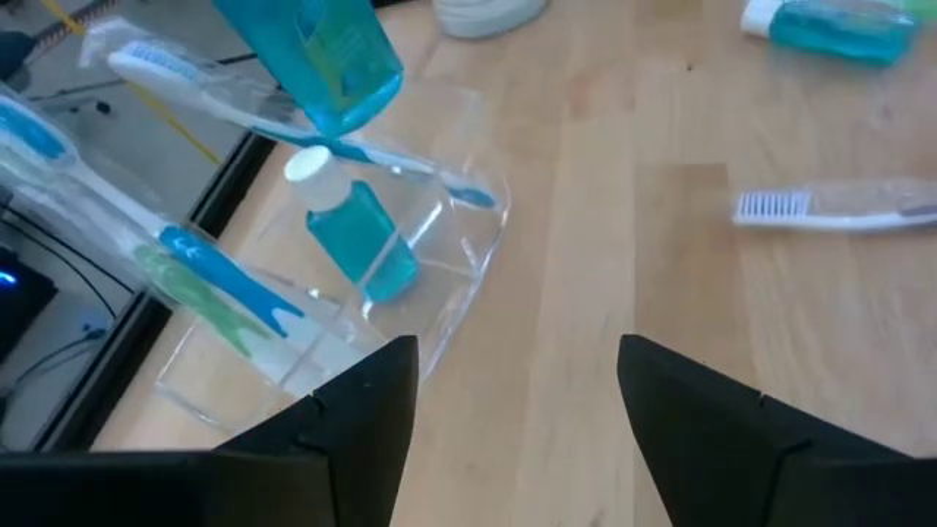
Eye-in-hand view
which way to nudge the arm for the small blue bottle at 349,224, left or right Left
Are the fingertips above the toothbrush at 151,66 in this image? No
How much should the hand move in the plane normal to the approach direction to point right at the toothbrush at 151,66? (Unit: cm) Left by 13.7 cm, up by 6.7 cm
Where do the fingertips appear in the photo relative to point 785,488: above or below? Above
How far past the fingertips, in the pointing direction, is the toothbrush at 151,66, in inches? 4.1 in
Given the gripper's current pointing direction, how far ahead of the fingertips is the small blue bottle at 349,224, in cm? 12.0 cm
